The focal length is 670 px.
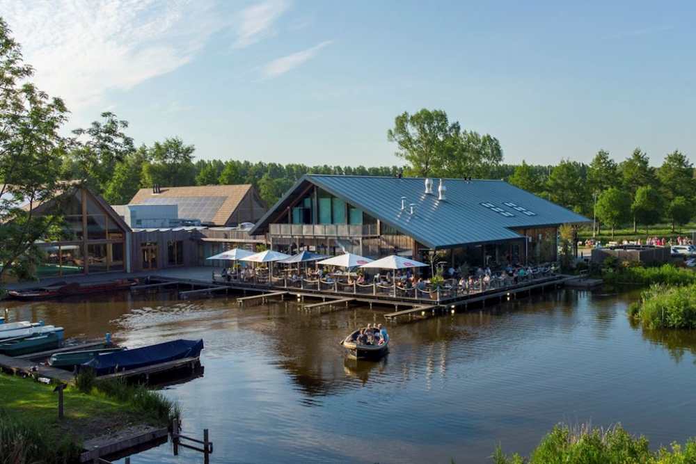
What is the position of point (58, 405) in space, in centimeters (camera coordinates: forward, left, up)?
(1572, 680, -408)

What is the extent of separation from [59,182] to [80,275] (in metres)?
25.8

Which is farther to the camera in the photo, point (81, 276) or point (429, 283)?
point (81, 276)

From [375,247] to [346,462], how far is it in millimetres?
23234

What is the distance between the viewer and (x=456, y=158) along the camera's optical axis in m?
71.9

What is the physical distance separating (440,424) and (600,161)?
63.1m

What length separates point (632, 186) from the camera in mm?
71438

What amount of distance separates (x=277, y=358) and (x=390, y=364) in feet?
12.7

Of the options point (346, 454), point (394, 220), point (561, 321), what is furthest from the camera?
point (394, 220)

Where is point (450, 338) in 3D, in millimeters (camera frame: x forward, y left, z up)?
(24750, -3802, -3944)

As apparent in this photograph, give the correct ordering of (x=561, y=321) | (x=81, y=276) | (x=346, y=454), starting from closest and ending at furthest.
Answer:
1. (x=346, y=454)
2. (x=561, y=321)
3. (x=81, y=276)

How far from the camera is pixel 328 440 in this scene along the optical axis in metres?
15.0

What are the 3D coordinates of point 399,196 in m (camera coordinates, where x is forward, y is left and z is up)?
(40.25, -3.12, 2.14)

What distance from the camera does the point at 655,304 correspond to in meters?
26.2

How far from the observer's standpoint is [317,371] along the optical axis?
20688 mm

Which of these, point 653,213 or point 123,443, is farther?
point 653,213

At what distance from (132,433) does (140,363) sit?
542cm

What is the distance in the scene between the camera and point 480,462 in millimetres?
13562

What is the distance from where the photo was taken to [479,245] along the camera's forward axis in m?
37.0

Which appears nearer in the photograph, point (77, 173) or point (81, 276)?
point (77, 173)

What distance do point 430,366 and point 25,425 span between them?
11.8 metres

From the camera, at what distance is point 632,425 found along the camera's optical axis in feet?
50.5

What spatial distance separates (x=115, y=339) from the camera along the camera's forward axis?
25891 mm
